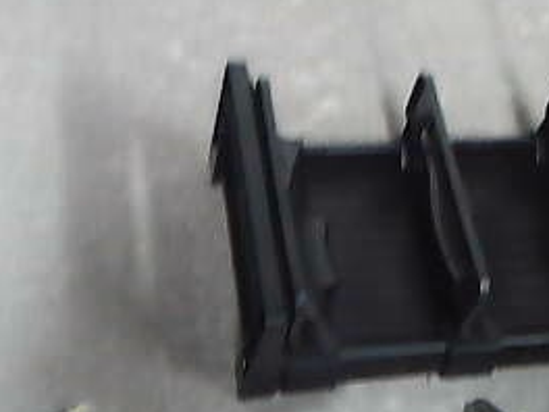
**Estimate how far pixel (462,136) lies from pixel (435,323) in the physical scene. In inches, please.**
It comes to 4.6 inches.

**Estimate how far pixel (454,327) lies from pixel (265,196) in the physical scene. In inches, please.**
It comes to 4.1 inches.

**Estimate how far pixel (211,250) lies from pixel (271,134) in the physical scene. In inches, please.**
It comes to 3.2 inches.

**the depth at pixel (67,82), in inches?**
Around 18.7 inches.

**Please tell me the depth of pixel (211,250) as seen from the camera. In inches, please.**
That's 17.2 inches.

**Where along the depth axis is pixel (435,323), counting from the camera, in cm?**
41.8 centimeters or so.

